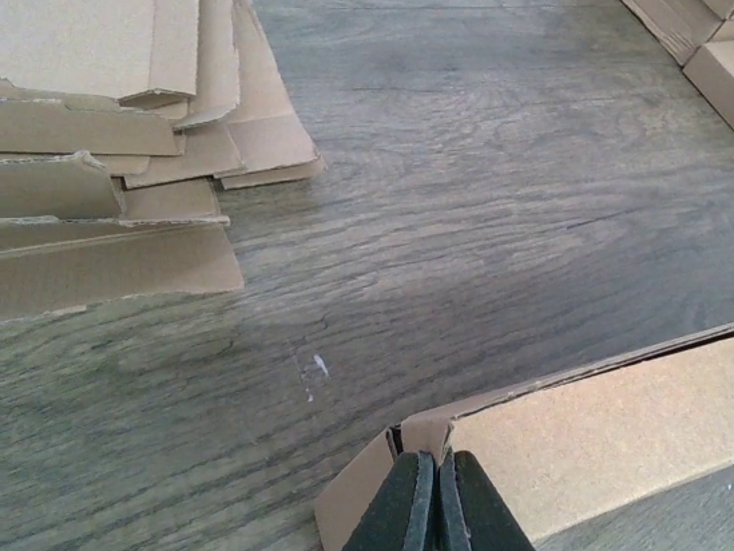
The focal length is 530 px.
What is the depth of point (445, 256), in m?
0.31
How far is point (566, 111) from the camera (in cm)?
41.6
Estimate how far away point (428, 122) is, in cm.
36.1
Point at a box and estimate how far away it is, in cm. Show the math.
Position in the image: (578, 444)
Opposite edges: (575, 371), (614, 509)
Size in the image = sqrt((614 - 575)**2 + (509 - 371)**2) = 143 px
Real size ~ 3.2 cm
Distance = focal length * real size / size in the image = 530 * 3.2 / 143 = 11.9 cm
